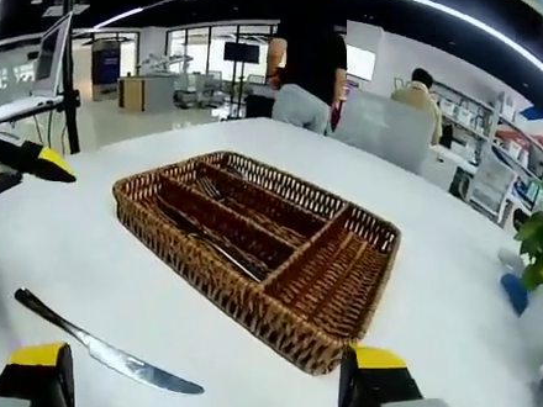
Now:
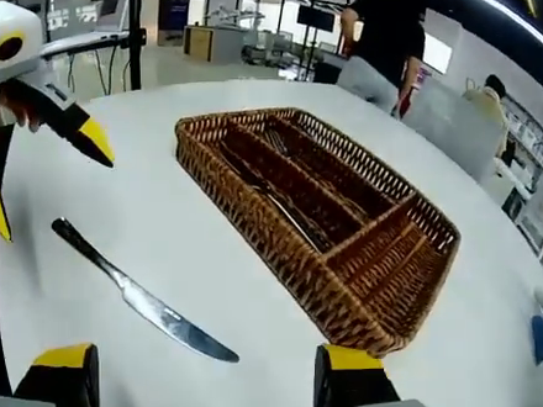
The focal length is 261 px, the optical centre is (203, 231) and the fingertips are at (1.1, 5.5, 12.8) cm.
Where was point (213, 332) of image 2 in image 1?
[175, 372]
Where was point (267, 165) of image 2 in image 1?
[201, 211]
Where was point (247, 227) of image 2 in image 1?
[189, 273]
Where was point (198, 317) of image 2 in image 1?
[159, 362]
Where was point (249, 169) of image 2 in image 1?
[186, 218]
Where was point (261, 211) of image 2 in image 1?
[198, 256]
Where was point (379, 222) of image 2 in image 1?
[313, 242]
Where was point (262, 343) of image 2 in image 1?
[222, 372]
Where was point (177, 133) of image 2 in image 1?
[115, 195]
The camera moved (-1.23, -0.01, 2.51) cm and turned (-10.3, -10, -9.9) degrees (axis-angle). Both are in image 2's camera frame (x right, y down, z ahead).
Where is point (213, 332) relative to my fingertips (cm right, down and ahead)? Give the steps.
Same point in image 1: (175, 372)
Lens distortion: too large to triangulate
Estimated depth ≈ 18.6 cm
Right of the camera ≈ 0.8 cm
Down from the camera ≈ 7.7 cm
From the fingertips = (right, down, depth) - fingertips = (0.8, 7.7, 18.6) - (1.1, 5.5, 12.8) = (-0.3, 2.2, 5.8) cm
Between the fingers? no
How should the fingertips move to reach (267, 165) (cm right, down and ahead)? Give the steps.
Same point in image 1: (201, 211)
Lens distortion: too large to triangulate
Estimated depth ≈ 31.4 cm
Right of the camera ≈ 8.1 cm
Down from the camera ≈ -8.2 cm
From the fingertips = (right, down, depth) - fingertips = (8.1, -8.2, 31.4) - (1.1, 5.5, 12.8) = (7.0, -13.7, 18.6) cm
Between the fingers? no
